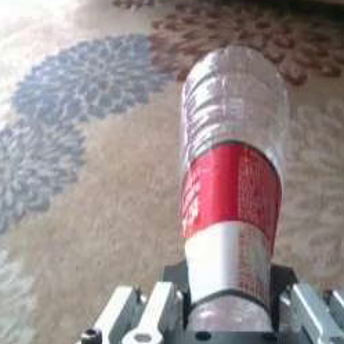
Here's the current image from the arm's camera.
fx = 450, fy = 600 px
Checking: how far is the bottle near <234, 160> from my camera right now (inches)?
7.7 inches.
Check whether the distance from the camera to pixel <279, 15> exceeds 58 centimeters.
Yes.
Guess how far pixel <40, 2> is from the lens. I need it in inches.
58.8 inches.
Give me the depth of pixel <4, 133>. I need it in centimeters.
86.7 centimeters.
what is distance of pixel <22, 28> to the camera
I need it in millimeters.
1308 millimeters.
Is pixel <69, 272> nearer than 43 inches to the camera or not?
Yes.
